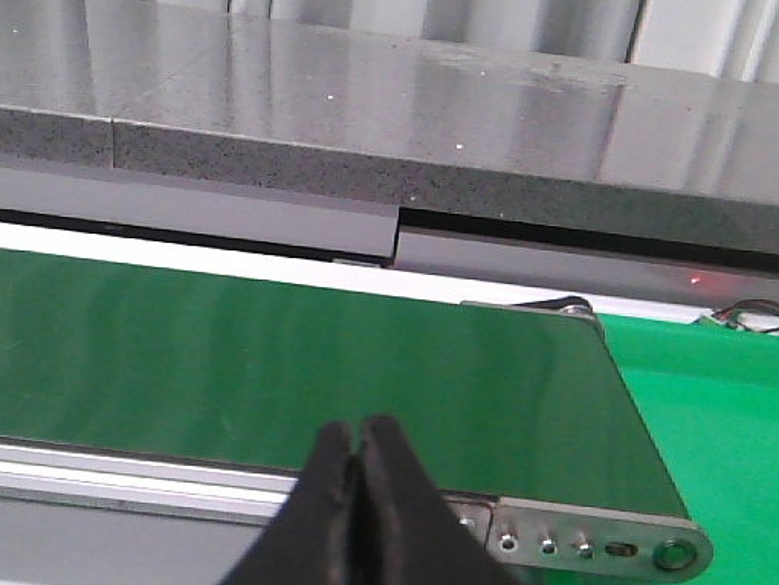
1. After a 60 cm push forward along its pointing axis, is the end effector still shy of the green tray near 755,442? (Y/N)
N
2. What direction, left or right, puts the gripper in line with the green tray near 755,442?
Right for the green tray near 755,442.
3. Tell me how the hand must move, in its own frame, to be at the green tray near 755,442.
You'd move 23.5 cm right, 18.3 cm down and 29.2 cm forward.
